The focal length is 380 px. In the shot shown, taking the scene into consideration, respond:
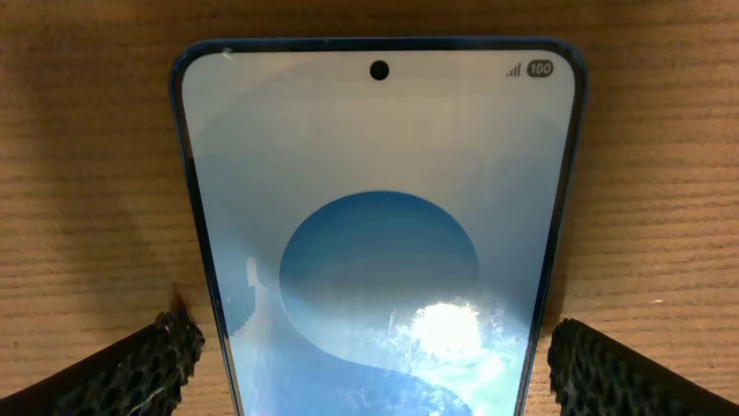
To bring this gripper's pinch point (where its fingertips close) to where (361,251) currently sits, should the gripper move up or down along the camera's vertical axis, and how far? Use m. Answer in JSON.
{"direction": "up", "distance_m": 0.024}

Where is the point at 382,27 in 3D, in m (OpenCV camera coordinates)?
(0.002, -0.034, 0.071)

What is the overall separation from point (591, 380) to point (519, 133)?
0.057m

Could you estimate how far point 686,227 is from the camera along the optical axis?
89mm

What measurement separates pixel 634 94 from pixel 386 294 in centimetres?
6.8

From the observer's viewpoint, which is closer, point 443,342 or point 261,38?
point 261,38

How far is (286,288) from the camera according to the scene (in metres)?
0.087

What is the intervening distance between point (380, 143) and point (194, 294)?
59 millimetres

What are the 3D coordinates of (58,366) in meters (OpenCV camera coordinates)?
(-0.084, 0.042, 0.099)

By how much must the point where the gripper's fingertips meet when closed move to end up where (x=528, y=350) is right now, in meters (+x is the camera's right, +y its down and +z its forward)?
(0.041, 0.003, 0.001)

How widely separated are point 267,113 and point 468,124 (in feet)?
0.129

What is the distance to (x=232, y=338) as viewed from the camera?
9.3 centimetres

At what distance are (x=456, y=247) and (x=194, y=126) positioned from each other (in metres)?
0.060

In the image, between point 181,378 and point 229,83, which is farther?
point 181,378

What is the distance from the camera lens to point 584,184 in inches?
3.32

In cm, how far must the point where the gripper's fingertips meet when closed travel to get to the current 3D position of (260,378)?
3.0

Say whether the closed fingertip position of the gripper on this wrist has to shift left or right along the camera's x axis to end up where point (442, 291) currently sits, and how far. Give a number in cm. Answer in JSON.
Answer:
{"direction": "right", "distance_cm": 1.7}

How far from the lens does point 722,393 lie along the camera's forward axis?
0.111 meters

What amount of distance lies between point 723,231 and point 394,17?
0.093 metres

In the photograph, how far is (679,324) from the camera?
0.330 ft

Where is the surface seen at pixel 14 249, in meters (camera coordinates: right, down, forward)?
(-0.082, 0.009, 0.085)

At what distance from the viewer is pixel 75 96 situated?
0.074 metres

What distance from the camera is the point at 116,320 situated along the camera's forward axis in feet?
0.308

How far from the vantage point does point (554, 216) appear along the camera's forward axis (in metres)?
0.083
